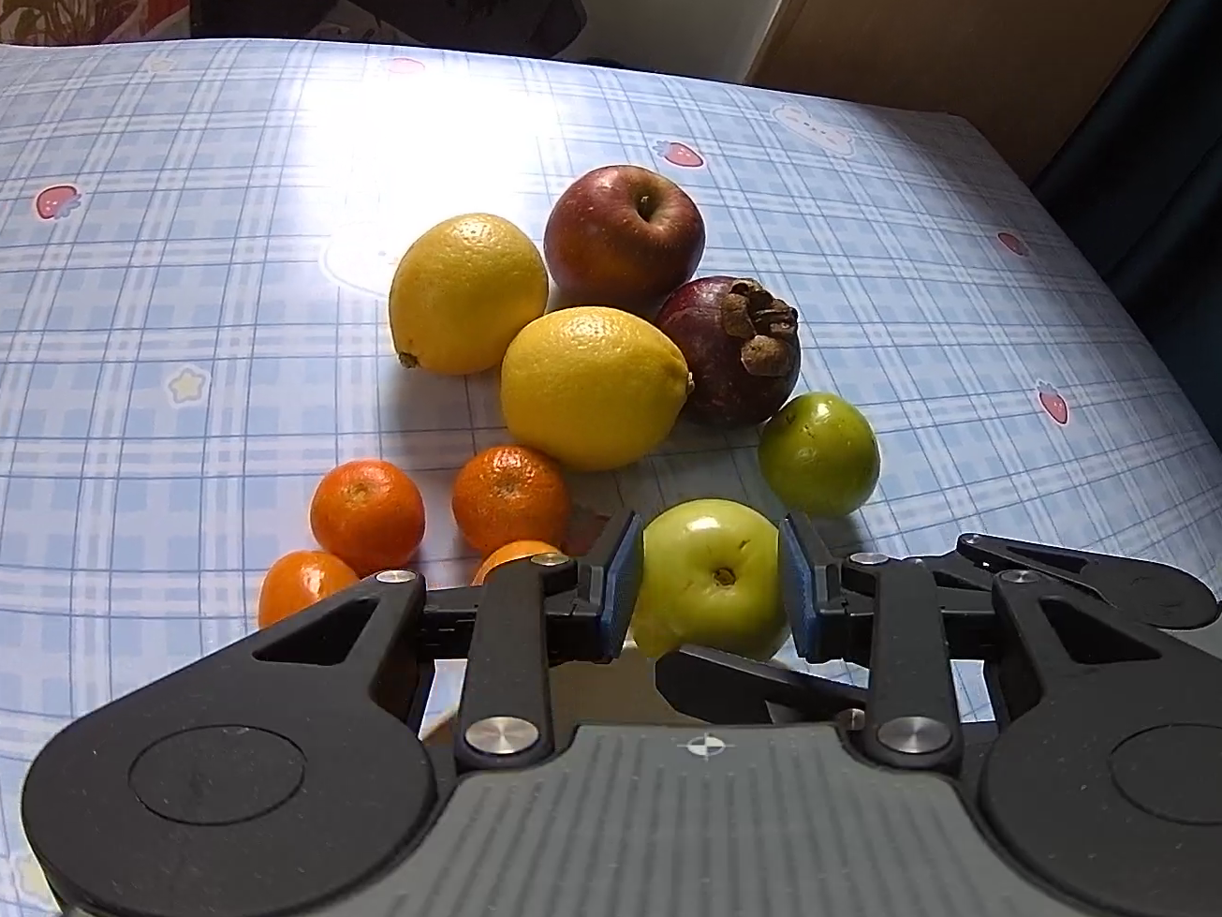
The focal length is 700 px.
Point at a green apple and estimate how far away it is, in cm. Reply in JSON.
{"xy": [724, 600], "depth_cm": 15.8}
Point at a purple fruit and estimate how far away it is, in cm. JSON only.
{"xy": [728, 350], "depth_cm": 25.4}
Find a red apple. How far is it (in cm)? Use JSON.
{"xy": [622, 237], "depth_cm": 26.7}
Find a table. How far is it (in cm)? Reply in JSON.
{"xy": [162, 292], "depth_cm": 22.4}
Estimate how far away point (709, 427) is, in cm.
29.1
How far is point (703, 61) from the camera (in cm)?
128.8
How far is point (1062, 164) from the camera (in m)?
0.651
